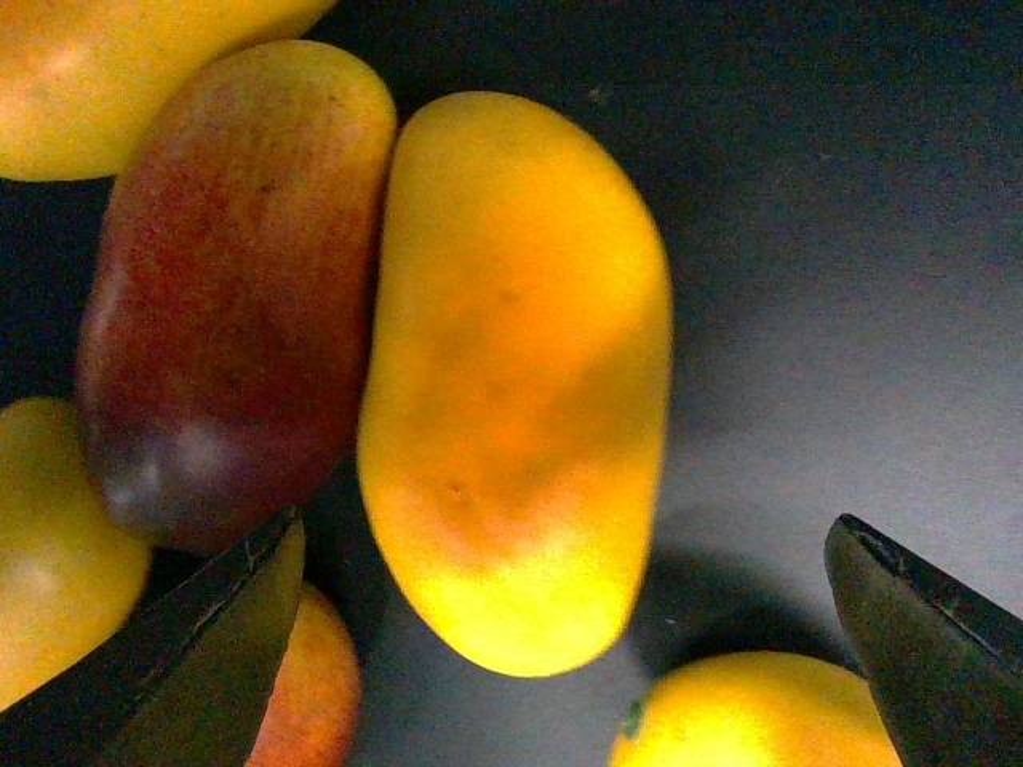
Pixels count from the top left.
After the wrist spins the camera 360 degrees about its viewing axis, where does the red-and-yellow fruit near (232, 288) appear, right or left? left
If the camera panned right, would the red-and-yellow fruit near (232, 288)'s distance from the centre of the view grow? yes
